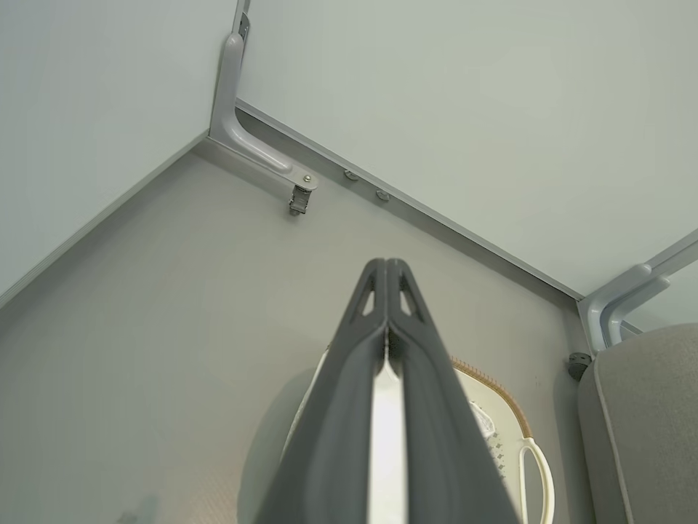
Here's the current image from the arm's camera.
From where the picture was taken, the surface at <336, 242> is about 70.8 centimeters away.
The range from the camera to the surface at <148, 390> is 44.6 centimeters.
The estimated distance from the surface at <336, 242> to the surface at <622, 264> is 64.0 centimeters.
